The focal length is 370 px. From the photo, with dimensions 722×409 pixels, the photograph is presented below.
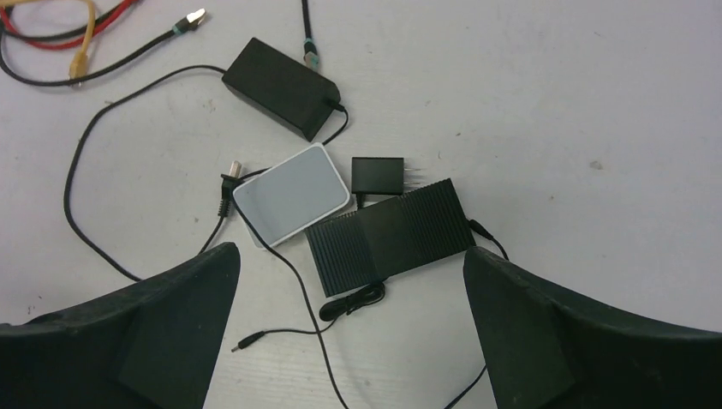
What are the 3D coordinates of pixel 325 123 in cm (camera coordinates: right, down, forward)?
(-3.7, -8.4, 38.8)

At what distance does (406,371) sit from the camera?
0.334 meters

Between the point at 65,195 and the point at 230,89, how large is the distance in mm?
222

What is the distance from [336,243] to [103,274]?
255mm

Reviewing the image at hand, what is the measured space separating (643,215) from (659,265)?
0.045 m

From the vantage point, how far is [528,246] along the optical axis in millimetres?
343

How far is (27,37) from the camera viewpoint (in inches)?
17.47

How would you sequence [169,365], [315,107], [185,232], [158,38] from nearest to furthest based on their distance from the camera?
1. [169,365]
2. [315,107]
3. [185,232]
4. [158,38]

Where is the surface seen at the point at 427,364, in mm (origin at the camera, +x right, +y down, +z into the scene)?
(60, 144, 333)

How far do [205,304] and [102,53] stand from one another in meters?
0.465

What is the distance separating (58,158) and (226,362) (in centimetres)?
30.3

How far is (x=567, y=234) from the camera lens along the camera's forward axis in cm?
34.2

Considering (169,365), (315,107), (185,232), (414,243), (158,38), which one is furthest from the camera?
(158,38)

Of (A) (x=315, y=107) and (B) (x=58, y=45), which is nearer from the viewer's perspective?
(A) (x=315, y=107)

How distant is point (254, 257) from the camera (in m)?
0.369

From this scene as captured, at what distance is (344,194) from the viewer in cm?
34.9

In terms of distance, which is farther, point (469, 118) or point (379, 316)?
point (469, 118)

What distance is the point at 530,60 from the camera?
1.241 ft

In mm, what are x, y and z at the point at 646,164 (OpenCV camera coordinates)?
(267, -38, 346)

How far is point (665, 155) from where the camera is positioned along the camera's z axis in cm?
34.6

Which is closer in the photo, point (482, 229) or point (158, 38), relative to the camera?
point (482, 229)

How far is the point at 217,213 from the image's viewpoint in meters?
0.382

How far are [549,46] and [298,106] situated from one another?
26.3 cm
